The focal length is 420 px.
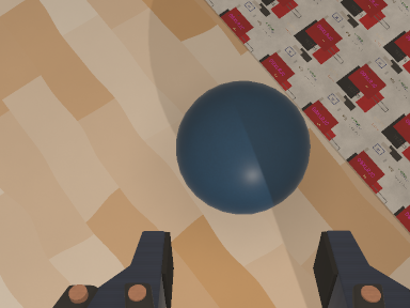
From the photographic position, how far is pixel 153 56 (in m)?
0.261

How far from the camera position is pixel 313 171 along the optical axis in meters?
0.247

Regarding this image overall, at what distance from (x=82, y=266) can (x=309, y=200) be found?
0.433 ft

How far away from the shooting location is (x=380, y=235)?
24.0 centimetres

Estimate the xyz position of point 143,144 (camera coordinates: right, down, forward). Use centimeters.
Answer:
(-3.6, -0.5, 24.6)

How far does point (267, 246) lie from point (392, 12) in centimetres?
124.3

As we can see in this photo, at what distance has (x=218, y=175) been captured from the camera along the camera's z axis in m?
0.186

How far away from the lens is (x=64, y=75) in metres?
0.255

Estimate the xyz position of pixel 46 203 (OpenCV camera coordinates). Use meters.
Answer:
(-0.090, 0.028, 0.234)

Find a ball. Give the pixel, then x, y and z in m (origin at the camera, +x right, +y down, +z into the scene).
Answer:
[243,147], at (0.016, -0.002, 0.180)

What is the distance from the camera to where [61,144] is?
0.243m

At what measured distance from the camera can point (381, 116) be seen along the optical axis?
1177 millimetres

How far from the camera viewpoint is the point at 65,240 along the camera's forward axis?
229 mm
